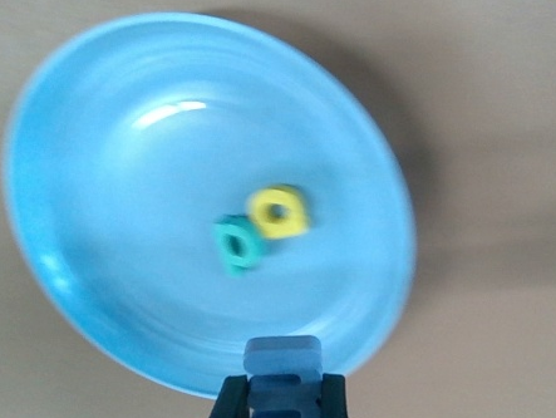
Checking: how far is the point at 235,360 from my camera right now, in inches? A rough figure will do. 11 in.
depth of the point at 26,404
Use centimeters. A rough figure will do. 35 cm.
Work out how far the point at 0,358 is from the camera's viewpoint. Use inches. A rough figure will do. 13 in.
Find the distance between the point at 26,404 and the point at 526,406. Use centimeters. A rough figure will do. 33 cm.
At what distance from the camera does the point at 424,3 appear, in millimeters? 187 mm.
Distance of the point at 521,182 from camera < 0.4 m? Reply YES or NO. YES.
